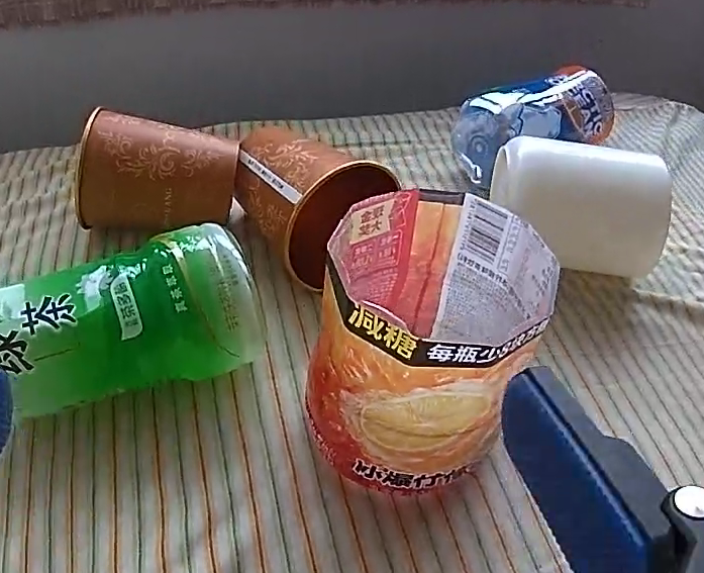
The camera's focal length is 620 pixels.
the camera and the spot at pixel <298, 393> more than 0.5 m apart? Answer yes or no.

no

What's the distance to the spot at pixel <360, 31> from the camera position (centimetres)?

Approximately 52.8 cm.

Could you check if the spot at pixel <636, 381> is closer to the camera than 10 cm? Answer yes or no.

no

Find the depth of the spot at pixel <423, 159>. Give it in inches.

17.0 in or so.

